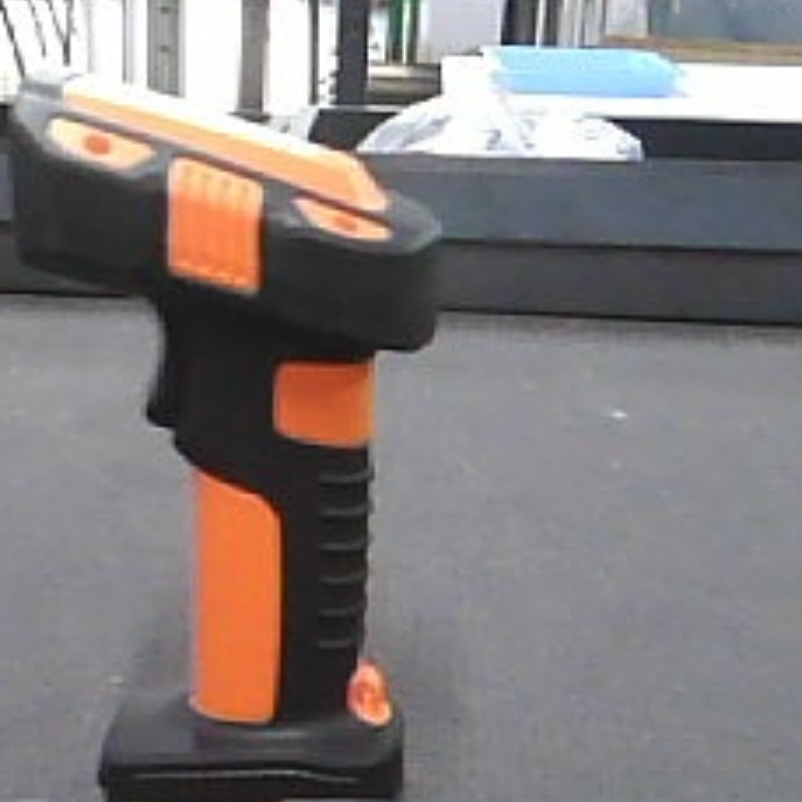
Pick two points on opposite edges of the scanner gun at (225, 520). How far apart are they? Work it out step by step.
Physical span ≈ 16.2 cm
Edge pixels: (225, 117), (225, 775)
Span in the image = 775 − 117 = 658 px
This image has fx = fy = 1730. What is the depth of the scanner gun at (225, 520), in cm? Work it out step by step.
Depth = focal length × physical span ÷ span in the image = 1730 × 16.2 ÷ 658 = 42.6 cm
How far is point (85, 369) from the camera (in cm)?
84.8
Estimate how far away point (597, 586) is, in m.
0.60
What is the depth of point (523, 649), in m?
0.55
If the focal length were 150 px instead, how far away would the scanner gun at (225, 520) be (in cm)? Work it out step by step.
Depth = focal length × physical span ÷ span in the image = 150 × 16.2 ÷ 658 = 3.7 cm
